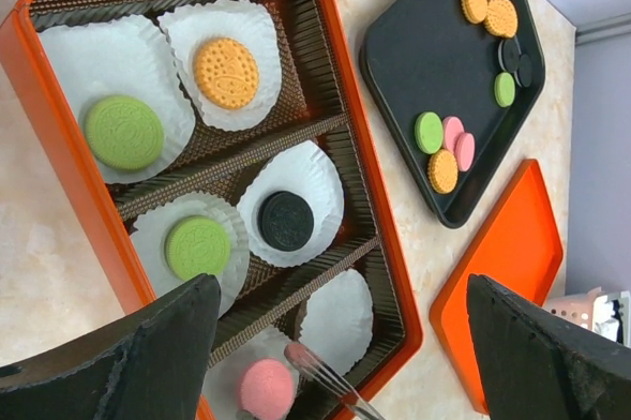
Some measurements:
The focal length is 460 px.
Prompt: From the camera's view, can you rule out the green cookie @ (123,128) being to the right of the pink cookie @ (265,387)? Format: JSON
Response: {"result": "yes"}

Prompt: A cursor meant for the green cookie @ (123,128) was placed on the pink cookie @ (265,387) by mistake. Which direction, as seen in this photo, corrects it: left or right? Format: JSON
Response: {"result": "left"}

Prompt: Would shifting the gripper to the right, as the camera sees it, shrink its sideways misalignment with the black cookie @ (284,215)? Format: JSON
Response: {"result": "no"}

